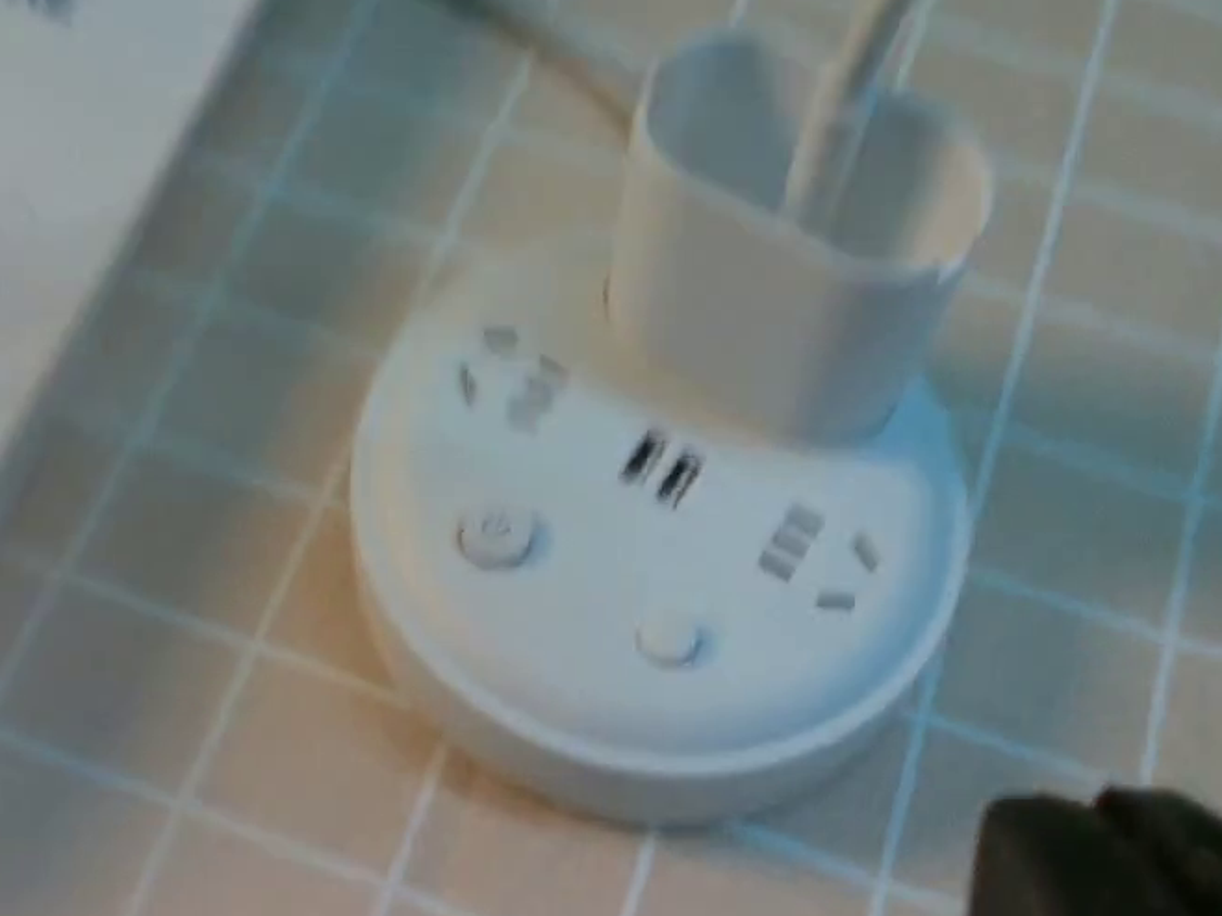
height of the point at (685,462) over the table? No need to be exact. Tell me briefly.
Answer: Its height is 0.03 m.
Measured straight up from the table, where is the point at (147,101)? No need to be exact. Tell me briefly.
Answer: Its height is 0.04 m.
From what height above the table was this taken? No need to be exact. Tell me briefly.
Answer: The camera is at 0.35 m.
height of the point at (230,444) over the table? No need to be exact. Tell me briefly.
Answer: Its height is 0.00 m.
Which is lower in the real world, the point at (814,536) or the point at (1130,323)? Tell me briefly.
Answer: It's the point at (1130,323).
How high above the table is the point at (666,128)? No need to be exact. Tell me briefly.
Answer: Its height is 0.08 m.
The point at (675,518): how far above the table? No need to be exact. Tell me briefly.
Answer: It's 0.03 m up.
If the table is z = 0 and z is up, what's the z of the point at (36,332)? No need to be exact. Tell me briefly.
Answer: Its height is 0.04 m.
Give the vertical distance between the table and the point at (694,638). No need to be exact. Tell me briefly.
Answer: Its height is 0.03 m.
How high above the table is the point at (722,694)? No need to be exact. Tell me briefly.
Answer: It's 0.03 m up.
